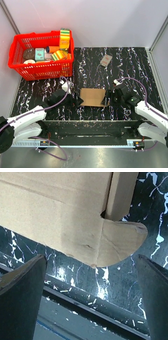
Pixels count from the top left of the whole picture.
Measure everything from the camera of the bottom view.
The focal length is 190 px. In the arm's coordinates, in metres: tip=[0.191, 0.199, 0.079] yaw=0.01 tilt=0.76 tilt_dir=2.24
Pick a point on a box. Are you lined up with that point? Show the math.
Box: pixel (49, 184)
Spot straight below the gripper: (98, 255)
Offset right in the image ≈ -0.043 m
Offset up in the image ≈ 0.056 m
Image right, in the arm's axes = (cos(yaw), sin(yaw)) = (cos(0.01), sin(0.01)) = (1.000, 0.010)
Image up, in the arm's axes = (-sin(yaw), cos(yaw)) = (-0.010, 1.000)
Move = offset right × image right + offset up × image up = -0.043 × (1.000, 0.010) + 0.056 × (-0.010, 1.000) = (-0.044, 0.056) m
Goal = tip + move = (0.191, 0.199) + (-0.044, 0.056) = (0.147, 0.255) m
Distance to move = √((-0.044)² + 0.056²) = 0.071 m
Lined up (within 0.02 m)? 0.071 ≥ 0.02, so no
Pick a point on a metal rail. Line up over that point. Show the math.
Metal rail: pixel (83, 307)
Spot straight below the gripper: (98, 255)
Offset right in the image ≈ -0.067 m
Offset up in the image ≈ -0.126 m
Image right, in the arm's axes = (cos(yaw), sin(yaw)) = (cos(0.01), sin(0.01)) = (1.000, 0.010)
Image up, in the arm's axes = (-sin(yaw), cos(yaw)) = (-0.010, 1.000)
Move = offset right × image right + offset up × image up = -0.067 × (1.000, 0.010) + (-0.126) × (-0.010, 1.000) = (-0.066, -0.127) m
Goal = tip + move = (0.191, 0.199) + (-0.066, -0.127) = (0.125, 0.072) m
Distance to move = √((-0.066)² + (-0.127)²) = 0.143 m
Lined up before moving (within 0.02 m)? 0.143 ≥ 0.02, so no
